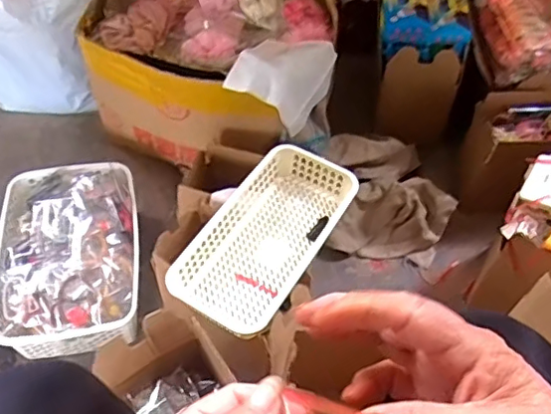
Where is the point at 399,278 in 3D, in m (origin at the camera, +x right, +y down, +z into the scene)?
(0.207, 0.119, 0.957)

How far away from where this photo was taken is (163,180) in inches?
42.21

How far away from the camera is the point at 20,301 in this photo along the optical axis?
785 mm

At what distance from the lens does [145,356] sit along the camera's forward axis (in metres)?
0.644

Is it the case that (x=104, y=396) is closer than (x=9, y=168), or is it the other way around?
(x=104, y=396)

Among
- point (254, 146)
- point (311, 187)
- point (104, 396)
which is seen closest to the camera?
point (104, 396)

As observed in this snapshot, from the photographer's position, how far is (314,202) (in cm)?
77.7

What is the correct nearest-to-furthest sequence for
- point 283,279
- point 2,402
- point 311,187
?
point 2,402 < point 283,279 < point 311,187

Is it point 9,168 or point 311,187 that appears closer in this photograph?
point 311,187

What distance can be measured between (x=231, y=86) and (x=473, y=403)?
61.7 centimetres

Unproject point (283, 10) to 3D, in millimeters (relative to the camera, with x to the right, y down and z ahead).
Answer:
(14, -325, 945)

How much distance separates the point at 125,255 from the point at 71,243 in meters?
0.079

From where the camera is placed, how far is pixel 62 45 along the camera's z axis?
100.9 cm

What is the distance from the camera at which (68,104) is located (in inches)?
42.35

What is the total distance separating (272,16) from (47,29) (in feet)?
1.272

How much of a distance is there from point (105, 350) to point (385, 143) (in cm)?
60.0

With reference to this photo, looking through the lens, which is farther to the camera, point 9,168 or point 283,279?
point 9,168

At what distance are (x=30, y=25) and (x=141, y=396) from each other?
0.659 metres

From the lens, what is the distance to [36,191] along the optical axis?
0.907 m

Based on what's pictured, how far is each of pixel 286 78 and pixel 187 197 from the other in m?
0.215

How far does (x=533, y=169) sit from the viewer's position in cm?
77.1

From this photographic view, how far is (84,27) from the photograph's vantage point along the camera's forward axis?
87.8 cm

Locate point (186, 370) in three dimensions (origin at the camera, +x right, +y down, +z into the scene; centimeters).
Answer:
(-10.8, 19.9, 69.6)
